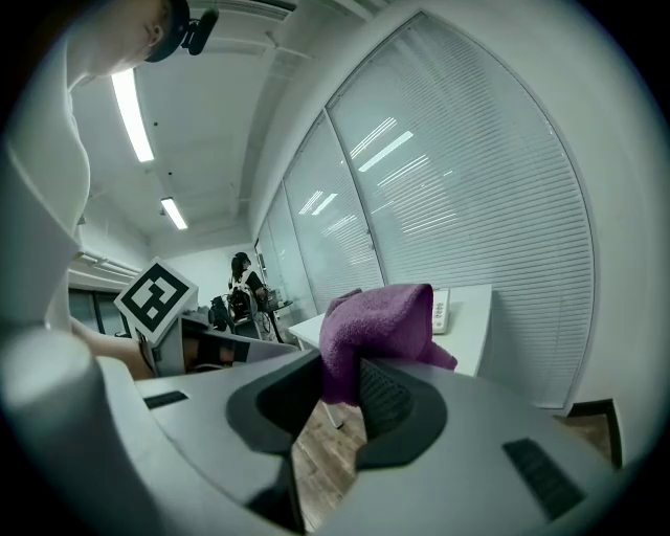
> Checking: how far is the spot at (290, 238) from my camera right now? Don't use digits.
two hundred eleven centimetres
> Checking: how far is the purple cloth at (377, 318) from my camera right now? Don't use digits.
nine centimetres
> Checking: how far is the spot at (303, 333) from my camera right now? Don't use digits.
sixty-eight centimetres
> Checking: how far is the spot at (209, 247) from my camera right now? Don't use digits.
three hundred seventy-four centimetres
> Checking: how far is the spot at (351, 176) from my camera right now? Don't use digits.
one hundred two centimetres
